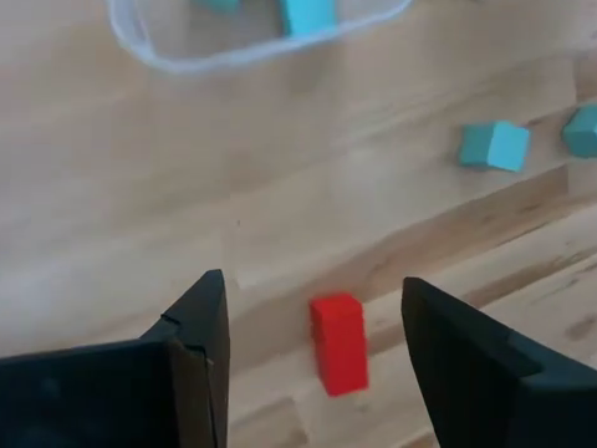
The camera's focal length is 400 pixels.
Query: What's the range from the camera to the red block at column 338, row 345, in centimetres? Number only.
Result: 26.5
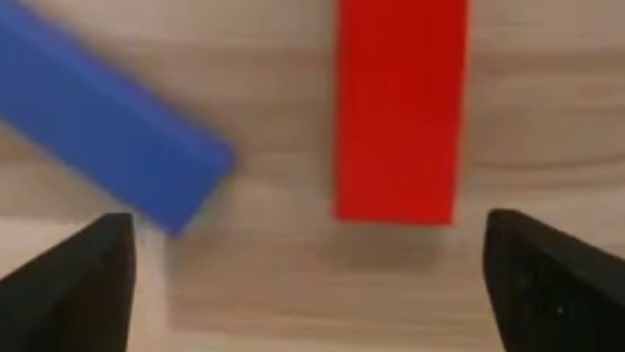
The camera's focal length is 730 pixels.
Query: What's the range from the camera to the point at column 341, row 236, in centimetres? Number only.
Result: 19.6
